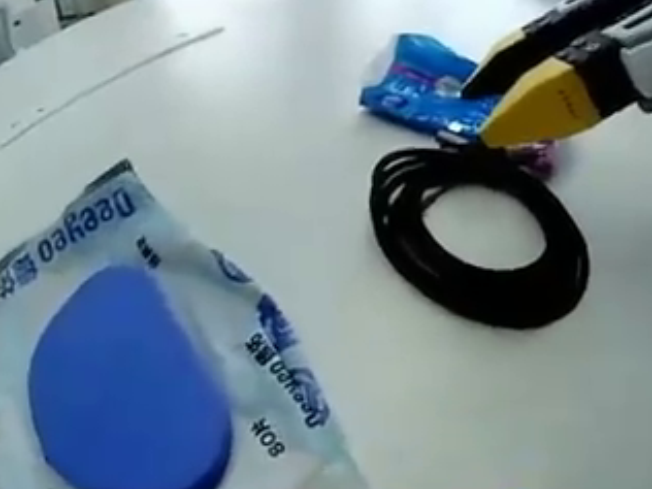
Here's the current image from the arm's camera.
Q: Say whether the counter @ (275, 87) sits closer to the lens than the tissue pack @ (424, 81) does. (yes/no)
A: No
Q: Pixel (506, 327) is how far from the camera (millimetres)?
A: 162mm
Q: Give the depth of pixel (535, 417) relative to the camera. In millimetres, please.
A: 134mm
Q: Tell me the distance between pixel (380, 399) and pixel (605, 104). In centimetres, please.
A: 14cm
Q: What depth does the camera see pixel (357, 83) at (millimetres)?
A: 332mm
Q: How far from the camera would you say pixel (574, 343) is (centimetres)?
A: 16cm
